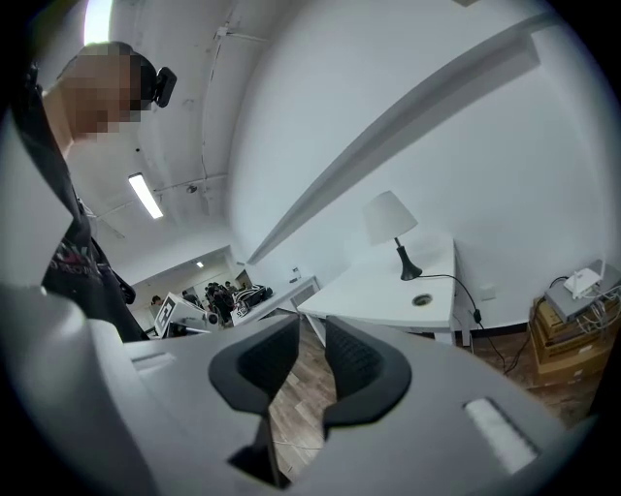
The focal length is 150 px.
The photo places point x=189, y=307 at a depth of 0.18 m.
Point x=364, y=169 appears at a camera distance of 0.85 m.
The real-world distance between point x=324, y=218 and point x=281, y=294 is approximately 0.95 m.
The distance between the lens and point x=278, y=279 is 2.51 m.
